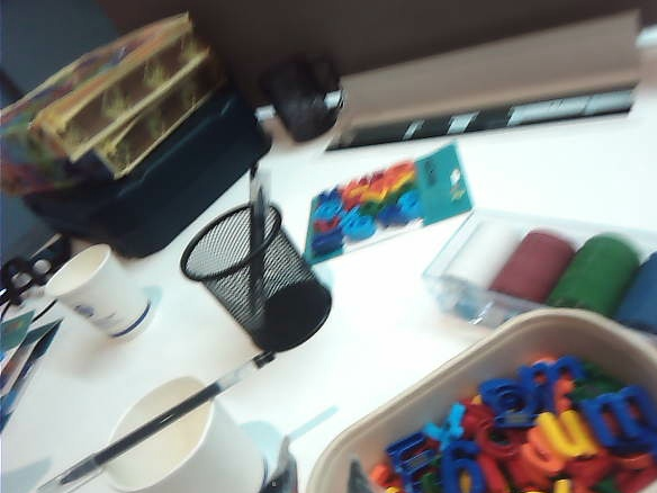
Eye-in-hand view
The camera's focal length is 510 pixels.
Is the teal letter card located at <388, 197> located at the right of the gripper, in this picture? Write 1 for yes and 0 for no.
1
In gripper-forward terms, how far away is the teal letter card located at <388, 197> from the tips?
approximately 41.4 cm
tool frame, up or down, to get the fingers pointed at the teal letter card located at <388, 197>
down
